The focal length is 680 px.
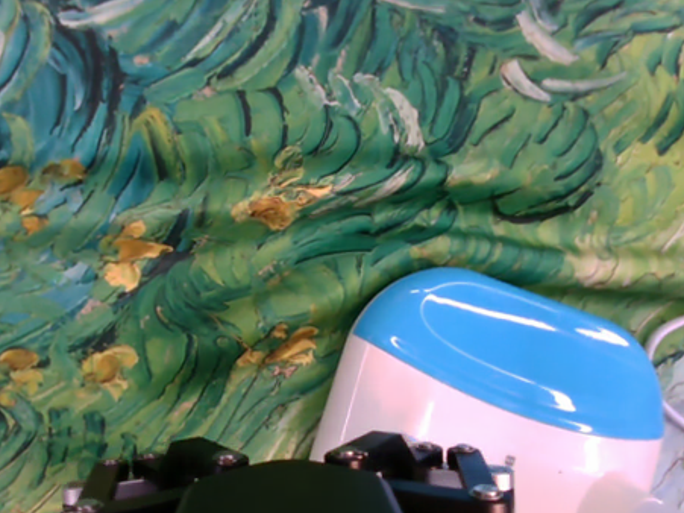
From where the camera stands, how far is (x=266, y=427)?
28.7 centimetres

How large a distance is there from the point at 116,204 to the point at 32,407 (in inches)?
3.35

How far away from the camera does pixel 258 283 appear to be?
285 millimetres

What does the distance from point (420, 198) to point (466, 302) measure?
0.050m

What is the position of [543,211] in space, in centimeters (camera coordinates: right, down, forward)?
(9.3, -2.1, 32.5)

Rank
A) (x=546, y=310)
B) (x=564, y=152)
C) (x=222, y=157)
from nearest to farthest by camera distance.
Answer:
(x=222, y=157)
(x=546, y=310)
(x=564, y=152)

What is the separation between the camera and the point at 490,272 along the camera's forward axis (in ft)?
1.019

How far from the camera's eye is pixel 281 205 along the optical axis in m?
0.285

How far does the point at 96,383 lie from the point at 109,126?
102 millimetres

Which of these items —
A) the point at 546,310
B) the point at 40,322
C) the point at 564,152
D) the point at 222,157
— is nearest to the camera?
the point at 40,322

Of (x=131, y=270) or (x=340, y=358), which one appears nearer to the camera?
(x=131, y=270)

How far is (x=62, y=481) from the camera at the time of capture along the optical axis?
0.261 m

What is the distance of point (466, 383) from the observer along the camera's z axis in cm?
28.4

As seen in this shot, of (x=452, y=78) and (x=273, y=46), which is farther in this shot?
(x=452, y=78)

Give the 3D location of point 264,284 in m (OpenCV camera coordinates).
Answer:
(-0.032, 0.012, 0.285)

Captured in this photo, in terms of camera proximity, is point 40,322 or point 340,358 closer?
point 40,322

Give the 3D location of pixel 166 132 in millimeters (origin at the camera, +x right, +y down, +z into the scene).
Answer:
(-71, -50, 275)

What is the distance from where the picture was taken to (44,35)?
26.2cm

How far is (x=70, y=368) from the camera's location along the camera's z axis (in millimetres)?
263

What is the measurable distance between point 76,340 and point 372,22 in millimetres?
184

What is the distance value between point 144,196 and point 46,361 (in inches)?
2.97

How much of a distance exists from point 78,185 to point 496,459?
0.659 ft

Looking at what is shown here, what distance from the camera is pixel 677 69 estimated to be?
0.352m
